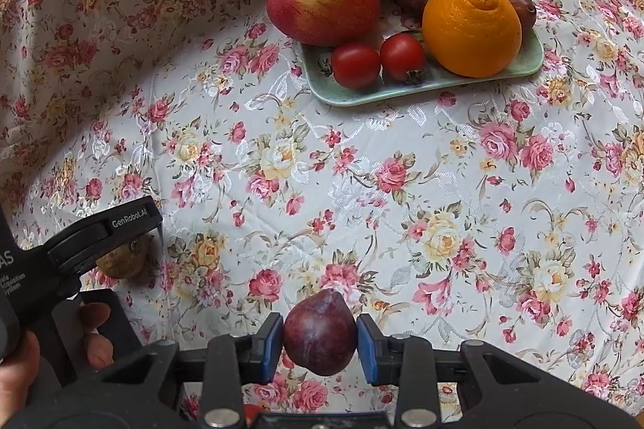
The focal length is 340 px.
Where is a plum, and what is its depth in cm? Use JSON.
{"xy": [319, 327], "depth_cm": 11.5}
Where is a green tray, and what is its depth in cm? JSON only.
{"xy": [317, 59], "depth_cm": 21.9}
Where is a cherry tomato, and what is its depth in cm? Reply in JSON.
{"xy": [354, 61], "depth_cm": 19.3}
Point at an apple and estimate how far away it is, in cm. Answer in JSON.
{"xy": [322, 0], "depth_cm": 16.0}
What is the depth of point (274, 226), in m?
0.23
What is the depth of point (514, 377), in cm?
7.0
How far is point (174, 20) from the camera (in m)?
0.23
